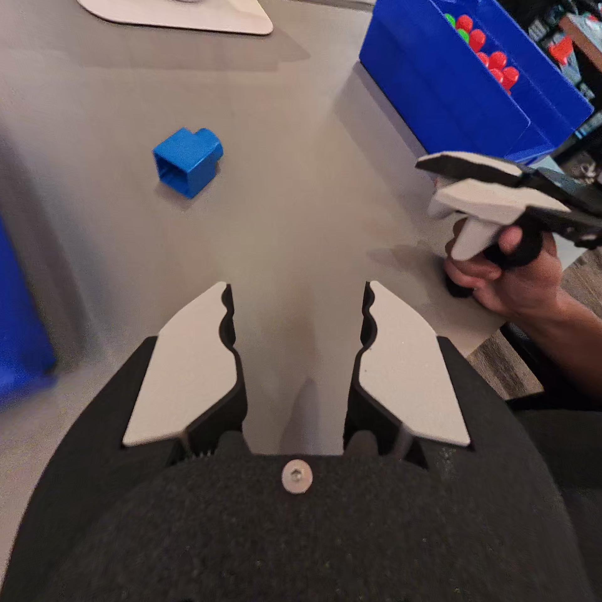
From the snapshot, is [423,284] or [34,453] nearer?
[34,453]

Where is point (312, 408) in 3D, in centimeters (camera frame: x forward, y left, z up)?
(19.7, -0.9, -8.4)

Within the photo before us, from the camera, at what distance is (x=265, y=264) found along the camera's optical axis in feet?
0.745

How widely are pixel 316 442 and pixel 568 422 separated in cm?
25.2

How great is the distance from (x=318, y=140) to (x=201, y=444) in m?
0.337

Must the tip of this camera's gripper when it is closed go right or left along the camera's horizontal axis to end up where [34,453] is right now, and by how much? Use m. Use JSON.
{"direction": "left", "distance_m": 0.148}

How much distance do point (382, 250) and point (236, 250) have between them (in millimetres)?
157

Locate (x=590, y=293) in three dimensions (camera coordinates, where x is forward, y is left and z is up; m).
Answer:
(1.714, -1.967, 0.054)

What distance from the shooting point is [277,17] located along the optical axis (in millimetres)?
372

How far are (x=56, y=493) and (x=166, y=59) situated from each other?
0.389 m

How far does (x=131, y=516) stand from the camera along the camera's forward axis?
4.4cm

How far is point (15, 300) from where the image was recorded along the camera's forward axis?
0.135 m

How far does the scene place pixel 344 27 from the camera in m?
0.426

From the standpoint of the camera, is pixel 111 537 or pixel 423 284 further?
pixel 423 284

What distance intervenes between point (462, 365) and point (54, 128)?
12.94 inches

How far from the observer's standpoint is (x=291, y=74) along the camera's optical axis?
0.336 meters

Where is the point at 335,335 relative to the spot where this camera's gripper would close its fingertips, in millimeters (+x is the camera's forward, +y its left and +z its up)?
(82, -31, -40)

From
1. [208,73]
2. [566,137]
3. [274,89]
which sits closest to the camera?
[208,73]

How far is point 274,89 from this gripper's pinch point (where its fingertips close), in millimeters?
307

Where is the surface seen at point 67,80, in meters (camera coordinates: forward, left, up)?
(0.228, 0.211, 0.199)

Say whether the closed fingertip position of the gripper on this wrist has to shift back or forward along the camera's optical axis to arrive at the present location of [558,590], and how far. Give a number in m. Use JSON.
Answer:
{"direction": "back", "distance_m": 0.104}

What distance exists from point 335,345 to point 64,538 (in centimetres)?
19.1

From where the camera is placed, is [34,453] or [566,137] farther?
[566,137]

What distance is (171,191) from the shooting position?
22.3 centimetres

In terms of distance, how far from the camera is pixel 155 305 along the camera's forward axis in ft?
0.615

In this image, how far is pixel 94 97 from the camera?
23.1 cm

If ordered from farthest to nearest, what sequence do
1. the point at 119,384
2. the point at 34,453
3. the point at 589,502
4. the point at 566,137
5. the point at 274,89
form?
1. the point at 566,137
2. the point at 274,89
3. the point at 589,502
4. the point at 34,453
5. the point at 119,384
